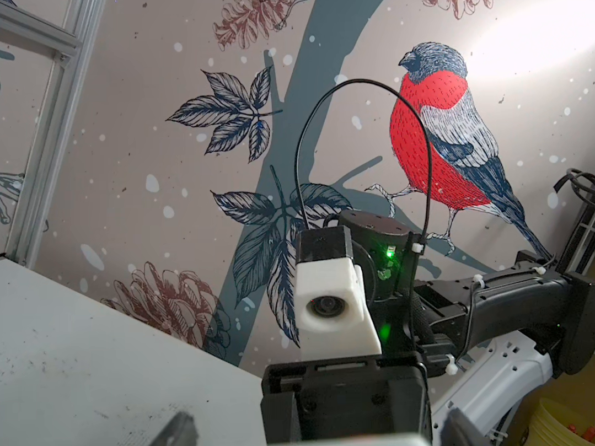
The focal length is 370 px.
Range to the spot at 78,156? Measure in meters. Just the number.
0.773

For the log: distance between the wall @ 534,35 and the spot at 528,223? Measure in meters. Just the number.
0.308

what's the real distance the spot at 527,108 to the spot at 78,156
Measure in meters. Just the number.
0.861

